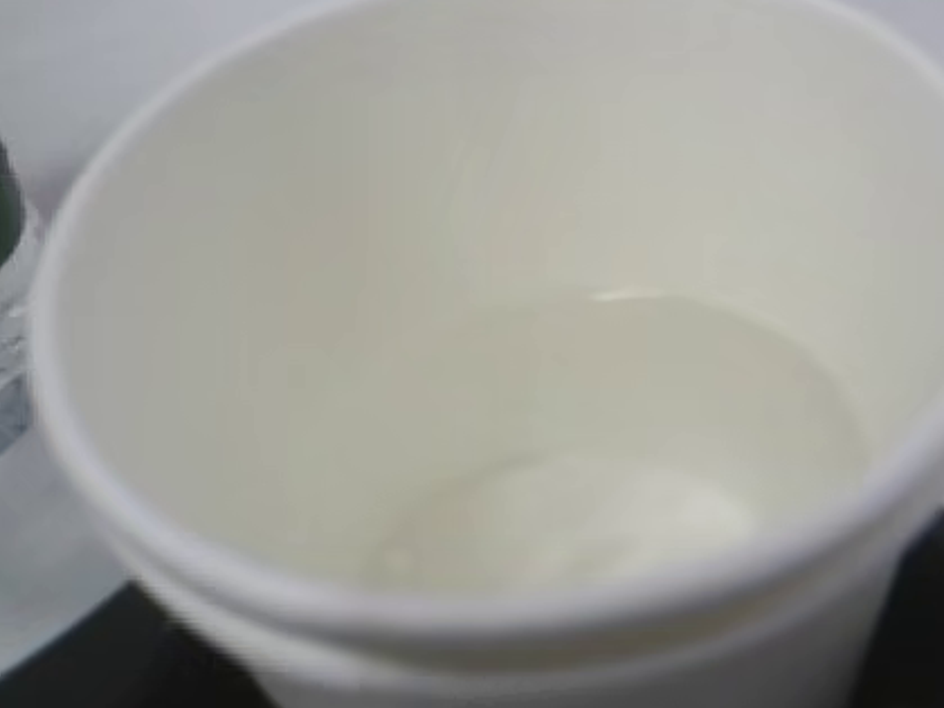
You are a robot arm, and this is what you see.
How far ahead of your fingertips is the cup at <531, 378>, counting only the way the gripper faces? Use cm.

about 1.6 cm

What's the lateral misalignment of the cup at <531, 378> relative to the jaws? Use cm.

0.4 cm to the left

Give the vertical distance between the gripper's pointing direction and the cup at <531, 378> in the hand-mounted camera view. Use cm.

1.2 cm up

